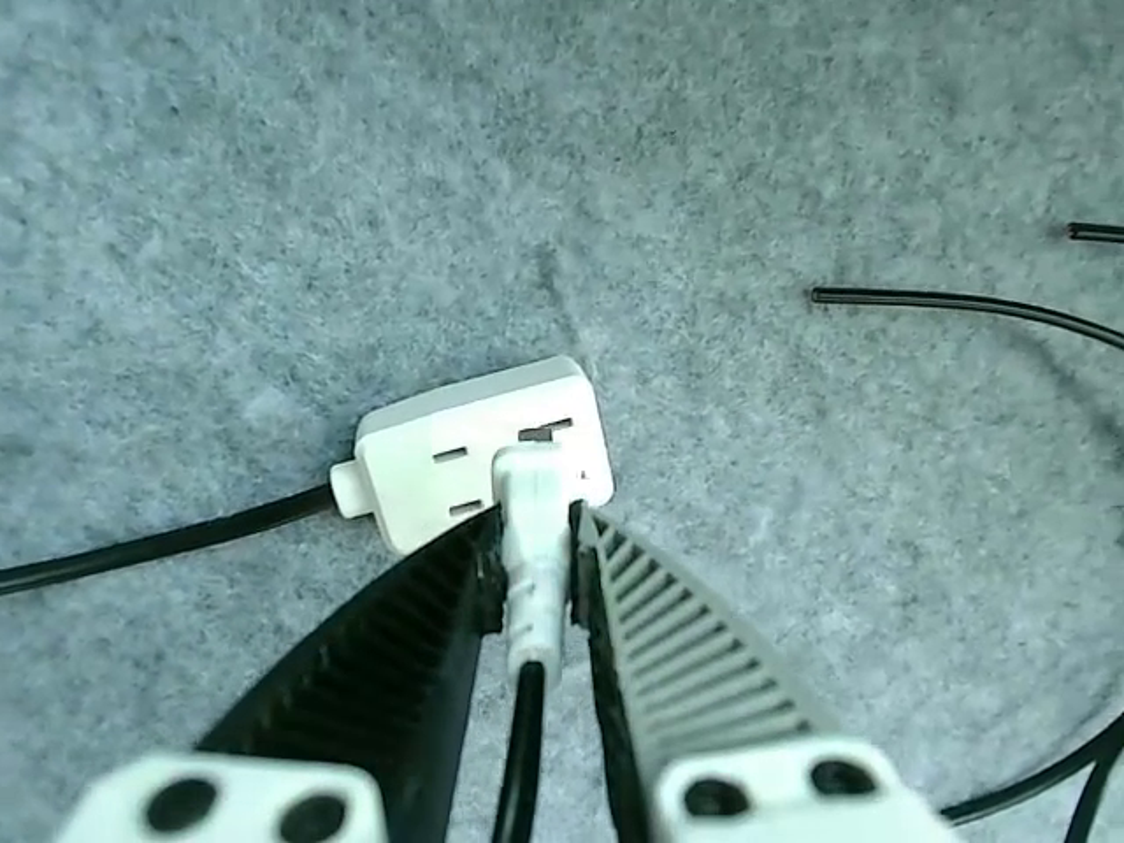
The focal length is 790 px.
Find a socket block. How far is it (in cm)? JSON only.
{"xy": [439, 466], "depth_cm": 16.4}
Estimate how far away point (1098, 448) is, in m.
0.225
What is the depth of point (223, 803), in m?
0.070
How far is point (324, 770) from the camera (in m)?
0.075
